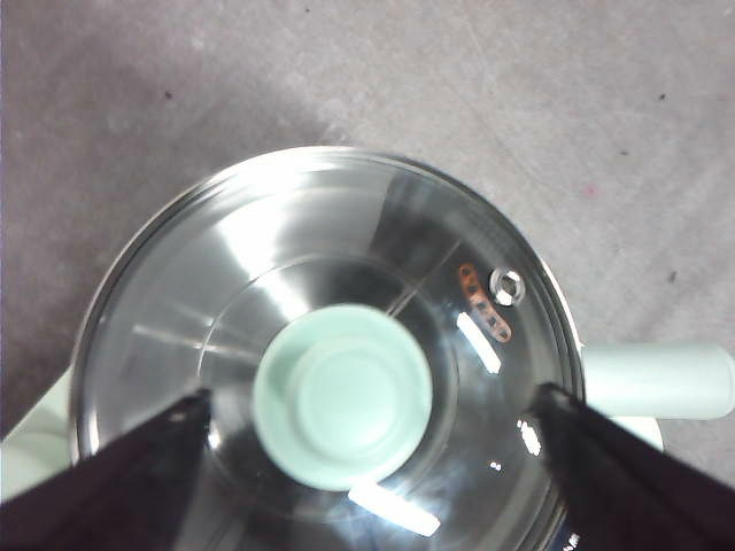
Input: What's the spatial distance between the spot at pixel (153, 200) and the spot at pixel (668, 284)?
Options: 32 centimeters | 18 centimeters | 5 centimeters | 10 centimeters
Output: 32 centimeters
Input: does the camera sit more than 20 centimeters from the spot at pixel (94, 276)
Options: No | Yes
Output: Yes
Input: Camera-wise, the spot at pixel (379, 192) or the spot at pixel (668, 284), which is closer?
Options: the spot at pixel (379, 192) | the spot at pixel (668, 284)
Output: the spot at pixel (379, 192)
Input: Of the two, the spot at pixel (247, 518) and the spot at pixel (188, 126), which one is farther back?
Options: the spot at pixel (188, 126) | the spot at pixel (247, 518)
Output: the spot at pixel (188, 126)
Input: Measure the spot at pixel (188, 126) to the spot at pixel (94, 276), straight line.
Options: 10 centimeters | 20 centimeters | 5 centimeters | 37 centimeters
Output: 10 centimeters
Input: which of the spot at pixel (513, 525) and the spot at pixel (153, 200) does the camera see from farther away
Options: the spot at pixel (513, 525) | the spot at pixel (153, 200)
Output: the spot at pixel (153, 200)
Input: How far does the spot at pixel (247, 518) sit from the spot at pixel (513, 525)?
Options: 9 centimeters | 19 centimeters
Output: 9 centimeters
